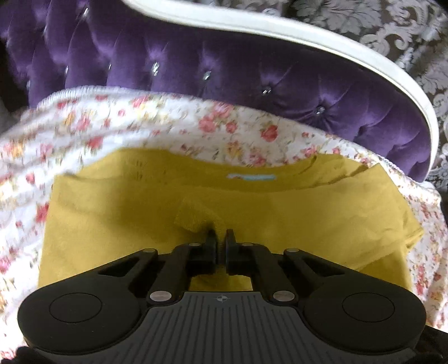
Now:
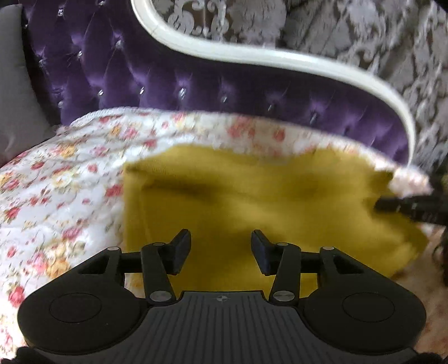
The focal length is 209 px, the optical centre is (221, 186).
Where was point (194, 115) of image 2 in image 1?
[158, 100]
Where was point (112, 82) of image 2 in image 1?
[76, 58]
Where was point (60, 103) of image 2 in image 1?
[28, 82]
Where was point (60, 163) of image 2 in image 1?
[7, 168]
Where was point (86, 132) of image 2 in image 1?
[41, 122]
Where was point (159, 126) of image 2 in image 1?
[115, 115]
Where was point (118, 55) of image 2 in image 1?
[83, 26]
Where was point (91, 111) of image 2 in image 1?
[55, 91]
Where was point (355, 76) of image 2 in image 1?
[381, 66]
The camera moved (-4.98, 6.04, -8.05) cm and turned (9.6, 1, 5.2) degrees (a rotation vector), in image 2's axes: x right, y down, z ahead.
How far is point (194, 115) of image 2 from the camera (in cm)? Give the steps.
Match in image 1: (158, 100)
Lens distortion: too large to triangulate
Estimated depth ≈ 34.7 cm
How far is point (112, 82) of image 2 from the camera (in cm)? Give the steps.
Match in image 1: (76, 58)
Lens distortion: too large to triangulate
Estimated depth ≈ 36.2 cm
